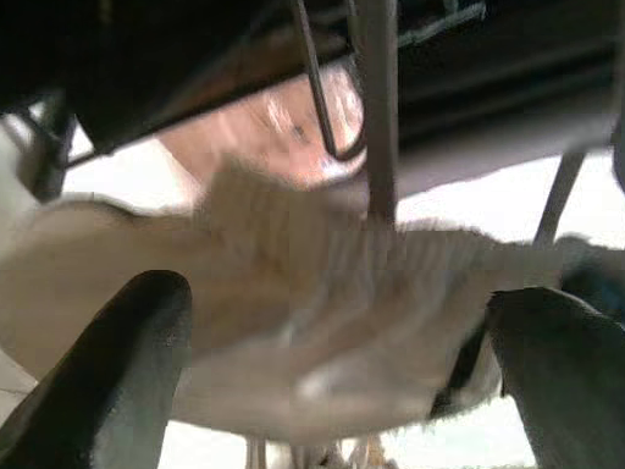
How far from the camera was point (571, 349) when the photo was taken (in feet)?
0.26

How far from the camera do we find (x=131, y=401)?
0.07 m

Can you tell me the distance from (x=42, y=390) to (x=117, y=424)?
0.038ft

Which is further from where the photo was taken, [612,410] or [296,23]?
[296,23]

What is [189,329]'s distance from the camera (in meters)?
0.10

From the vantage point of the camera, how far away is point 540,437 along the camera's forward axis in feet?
0.27

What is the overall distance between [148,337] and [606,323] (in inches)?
2.87

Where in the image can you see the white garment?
(302, 325)

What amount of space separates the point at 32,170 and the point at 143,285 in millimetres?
981

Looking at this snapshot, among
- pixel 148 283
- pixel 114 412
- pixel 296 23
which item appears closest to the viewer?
pixel 114 412

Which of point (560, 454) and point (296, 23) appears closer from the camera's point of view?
point (560, 454)

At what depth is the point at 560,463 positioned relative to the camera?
0.254 ft

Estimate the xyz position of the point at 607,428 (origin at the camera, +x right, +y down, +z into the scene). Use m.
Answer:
(0.040, 0.026, 0.068)

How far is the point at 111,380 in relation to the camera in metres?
0.06

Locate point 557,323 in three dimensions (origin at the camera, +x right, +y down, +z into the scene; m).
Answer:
(0.041, 0.015, 0.086)

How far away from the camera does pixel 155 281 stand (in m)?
0.09

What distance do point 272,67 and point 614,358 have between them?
0.75 m

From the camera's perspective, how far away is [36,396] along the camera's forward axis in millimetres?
62
